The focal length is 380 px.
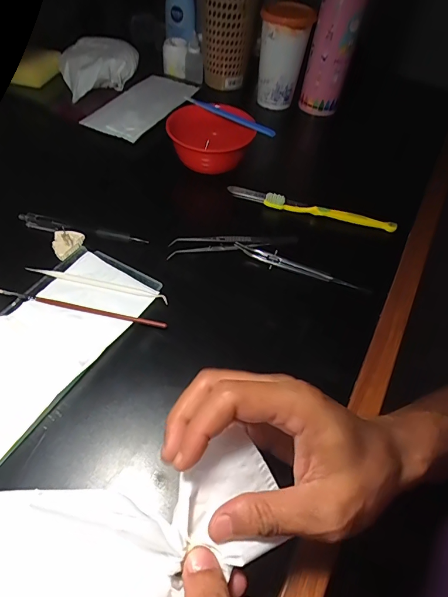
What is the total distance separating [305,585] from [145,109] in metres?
0.59

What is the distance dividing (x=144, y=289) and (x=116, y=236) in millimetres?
77

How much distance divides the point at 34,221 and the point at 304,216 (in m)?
0.31

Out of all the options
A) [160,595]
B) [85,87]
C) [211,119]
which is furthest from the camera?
[85,87]

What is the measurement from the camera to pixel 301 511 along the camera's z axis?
0.646 ft

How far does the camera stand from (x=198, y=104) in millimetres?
497

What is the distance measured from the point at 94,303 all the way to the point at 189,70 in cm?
49.4

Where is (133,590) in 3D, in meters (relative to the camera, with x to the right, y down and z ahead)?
(-0.040, 0.131, 0.169)

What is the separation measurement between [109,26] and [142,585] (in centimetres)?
87.0

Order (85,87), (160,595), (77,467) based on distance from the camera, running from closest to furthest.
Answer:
(160,595), (77,467), (85,87)

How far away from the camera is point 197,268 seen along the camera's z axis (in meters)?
0.40

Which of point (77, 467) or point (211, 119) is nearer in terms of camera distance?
point (77, 467)

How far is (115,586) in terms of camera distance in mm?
165

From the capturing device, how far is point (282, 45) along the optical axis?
53.3 centimetres

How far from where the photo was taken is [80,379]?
12.07 inches

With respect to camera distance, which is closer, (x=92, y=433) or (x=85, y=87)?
(x=92, y=433)

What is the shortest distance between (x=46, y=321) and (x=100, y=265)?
0.08 meters

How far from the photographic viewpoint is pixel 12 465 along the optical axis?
262 mm

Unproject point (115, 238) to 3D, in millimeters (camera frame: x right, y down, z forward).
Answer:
(-115, -63, 397)

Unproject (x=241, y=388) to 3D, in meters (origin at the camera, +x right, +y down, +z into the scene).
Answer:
(0.010, 0.049, 0.203)

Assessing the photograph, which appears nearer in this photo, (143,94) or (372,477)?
(372,477)

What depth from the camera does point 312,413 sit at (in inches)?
8.10

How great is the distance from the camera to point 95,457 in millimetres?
273
